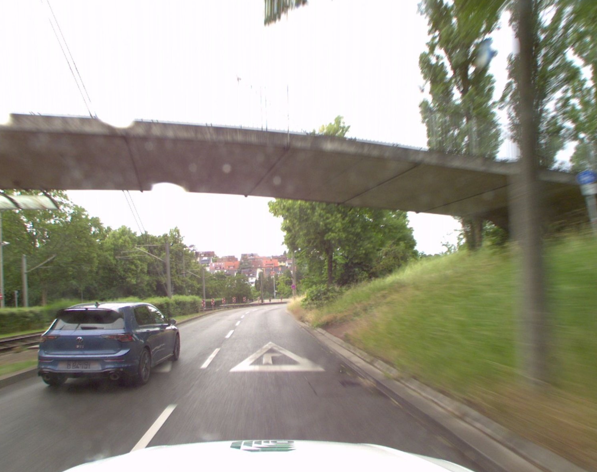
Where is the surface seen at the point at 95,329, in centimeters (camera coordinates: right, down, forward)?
(-301, 136, 535)

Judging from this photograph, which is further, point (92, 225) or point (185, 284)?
point (185, 284)

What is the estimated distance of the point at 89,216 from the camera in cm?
5104

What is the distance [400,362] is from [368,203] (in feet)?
32.5

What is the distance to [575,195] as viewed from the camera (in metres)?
15.0

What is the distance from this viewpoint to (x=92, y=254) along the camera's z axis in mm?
47691

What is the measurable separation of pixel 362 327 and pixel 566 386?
6003 millimetres

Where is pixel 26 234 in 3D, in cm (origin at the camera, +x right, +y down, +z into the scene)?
(-3352, -27, 4490)

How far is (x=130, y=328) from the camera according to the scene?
19.9 ft

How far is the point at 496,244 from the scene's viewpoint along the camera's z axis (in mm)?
18687

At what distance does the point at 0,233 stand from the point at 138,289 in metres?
27.1

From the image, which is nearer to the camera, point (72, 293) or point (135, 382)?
point (135, 382)

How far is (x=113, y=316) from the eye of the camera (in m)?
5.69

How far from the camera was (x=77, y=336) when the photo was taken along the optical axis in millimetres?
5175

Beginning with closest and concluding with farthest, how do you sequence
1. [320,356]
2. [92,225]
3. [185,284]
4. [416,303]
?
[416,303] < [320,356] < [92,225] < [185,284]

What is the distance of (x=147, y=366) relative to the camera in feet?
21.4

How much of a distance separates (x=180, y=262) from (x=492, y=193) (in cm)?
6322

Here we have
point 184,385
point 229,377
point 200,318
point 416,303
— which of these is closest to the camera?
point 184,385

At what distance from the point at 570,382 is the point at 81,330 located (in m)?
5.73

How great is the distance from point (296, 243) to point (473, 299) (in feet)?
45.0

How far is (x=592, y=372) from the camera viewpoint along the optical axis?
3.38 meters

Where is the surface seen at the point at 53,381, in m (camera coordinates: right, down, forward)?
(-3.49, 2.01, 4.97)

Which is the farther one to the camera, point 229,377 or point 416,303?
point 416,303
